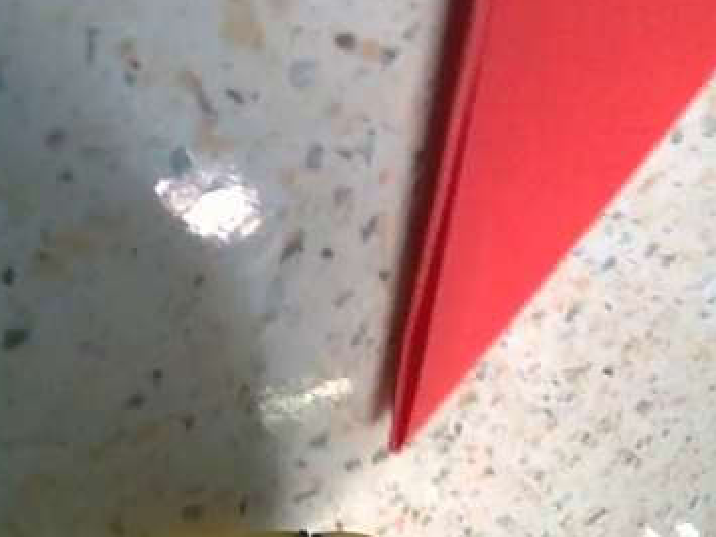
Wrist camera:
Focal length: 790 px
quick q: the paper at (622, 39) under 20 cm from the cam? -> Yes
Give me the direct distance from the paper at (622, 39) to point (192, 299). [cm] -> Roughly 5.5 cm in a straight line.
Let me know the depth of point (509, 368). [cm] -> It's about 11.0 cm away.
